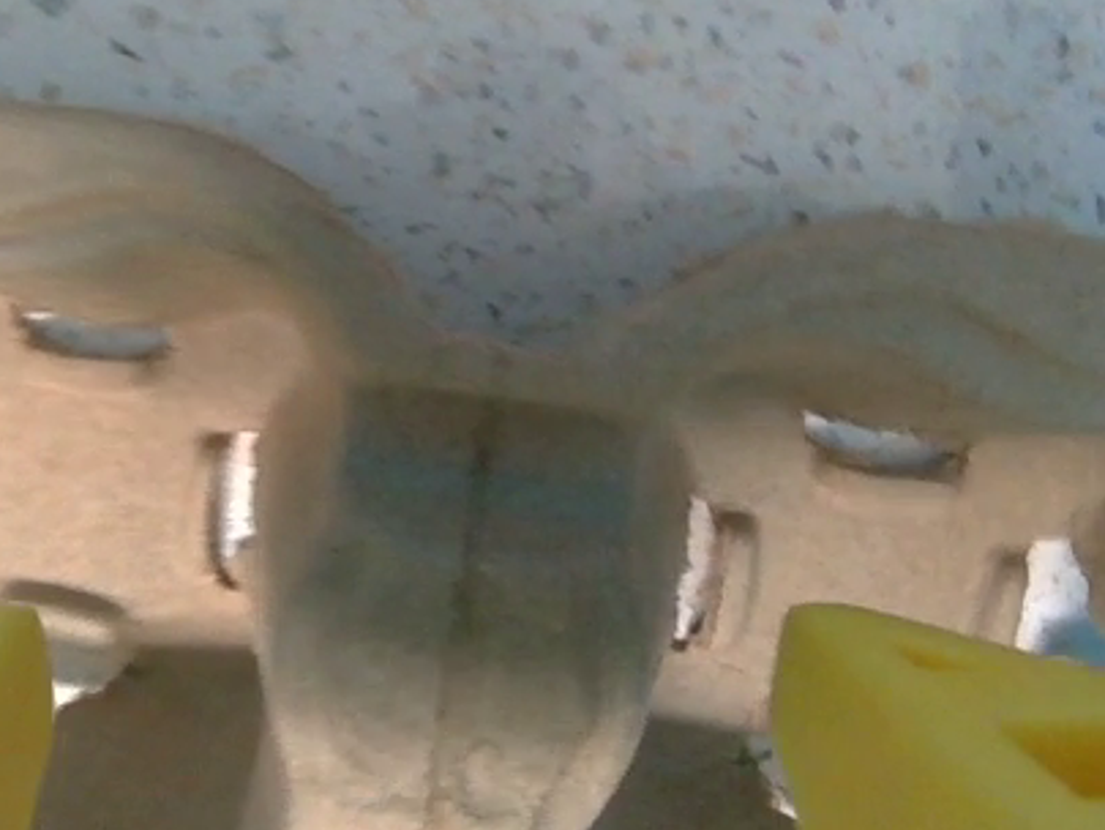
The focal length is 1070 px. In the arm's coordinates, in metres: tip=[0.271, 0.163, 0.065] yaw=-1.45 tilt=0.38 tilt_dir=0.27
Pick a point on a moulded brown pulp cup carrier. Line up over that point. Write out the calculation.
Moulded brown pulp cup carrier: at (429, 700)
Spot straight below the gripper: (417, 600)
Gap right in the image ≈ 0.001 m
Gap up in the image ≈ -0.010 m
Image right, in the arm's axes = (cos(yaw), sin(yaw)) = (cos(-1.45), sin(-1.45)) = (0.121, -0.993)
Image up, in the arm's axes = (-sin(yaw), cos(yaw)) = (0.993, 0.121)
Move = gap right · image right + gap up · image up = 0.001 · (0.121, -0.993) + (-0.010) · (0.993, 0.121) = (-0.010, -0.002) m
Target = tip + move = (0.271, 0.163) + (-0.010, -0.002) = (0.261, 0.161) m
Length of the move = √((-0.010)² + (-0.002)²) = 0.010 m
Lined up already (within 0.02 m)? 0.010 < 0.02, so yes
